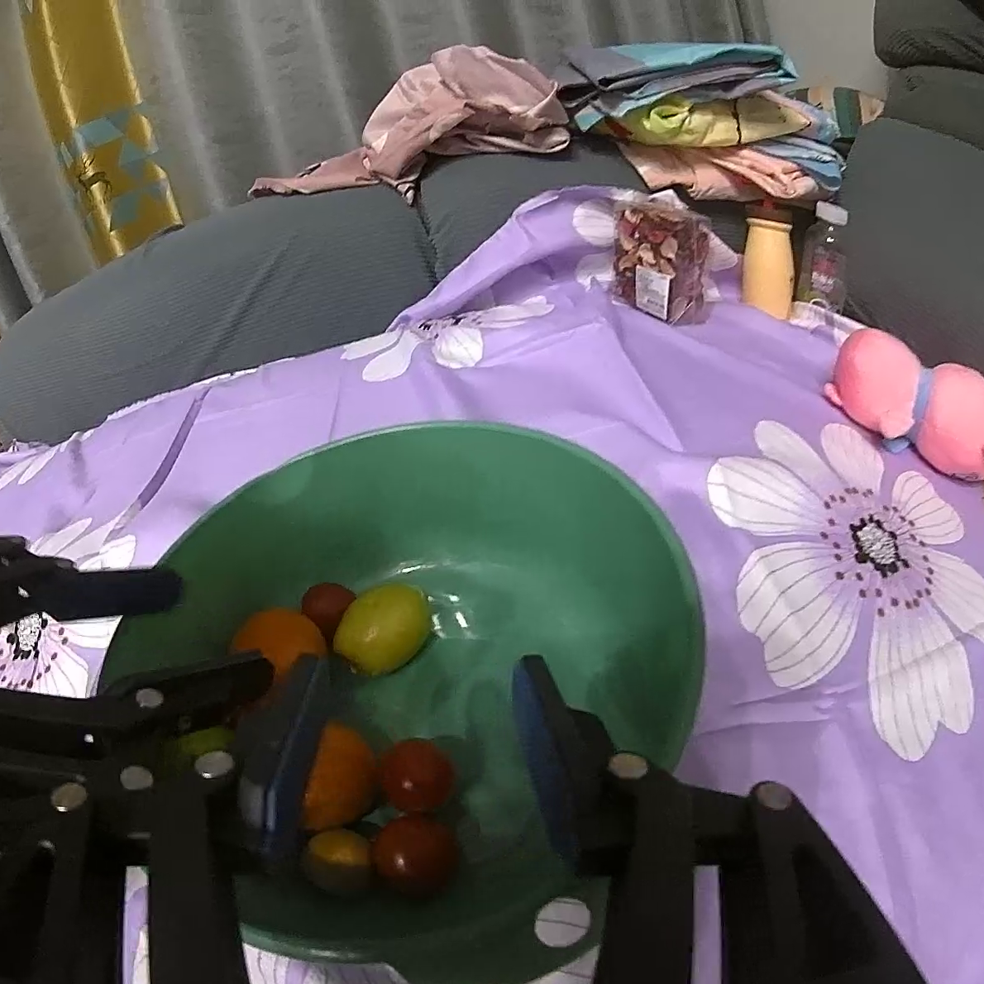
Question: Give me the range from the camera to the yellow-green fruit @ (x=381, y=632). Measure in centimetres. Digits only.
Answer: 20.6

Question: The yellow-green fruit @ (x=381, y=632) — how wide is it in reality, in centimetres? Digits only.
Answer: 4.3

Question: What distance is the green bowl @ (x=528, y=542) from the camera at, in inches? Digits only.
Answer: 8.6

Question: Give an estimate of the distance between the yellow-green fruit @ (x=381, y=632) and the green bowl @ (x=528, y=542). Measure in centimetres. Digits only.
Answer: 7.5

